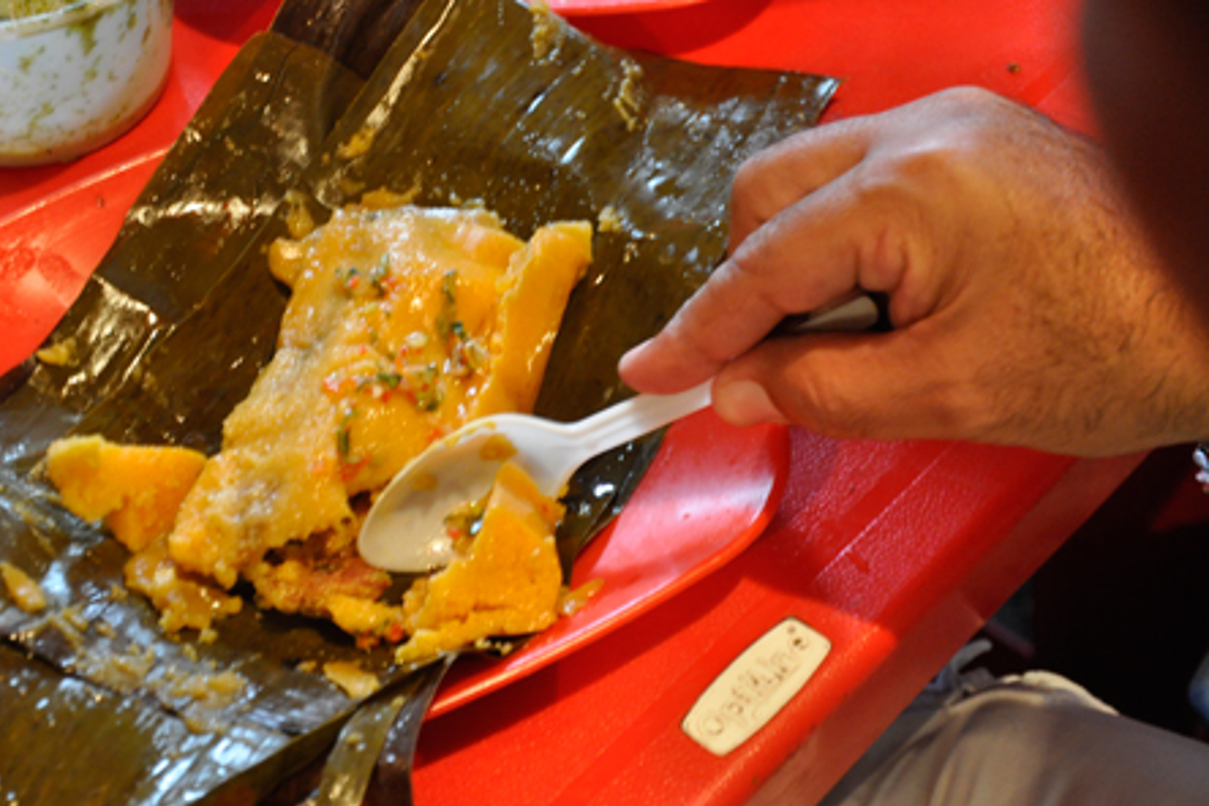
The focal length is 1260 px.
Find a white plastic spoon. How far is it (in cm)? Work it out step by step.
Position in the image: (532, 450)
Opposite edges: (358, 543), (869, 303)
Size in the image = sqrt((869 - 358)^2 + (543 - 303)^2) = 565 px
Real size: about 13.9 cm
Distance from the camera = focal length * real size / size in the image = 1260 * 13.9 / 565 = 31.0 cm
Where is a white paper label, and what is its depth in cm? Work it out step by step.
Position in the image: (755, 687)
Opposite edges: (698, 742), (815, 633)
Size in the image = sqrt((815 - 698)^2 + (742 - 633)^2) = 160 px
Real size: about 3.6 cm
Distance from the camera = focal length * real size / size in the image = 1260 * 3.6 / 160 = 28.4 cm
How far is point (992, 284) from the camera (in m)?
0.244
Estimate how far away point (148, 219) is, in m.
0.344
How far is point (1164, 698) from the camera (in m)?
0.425
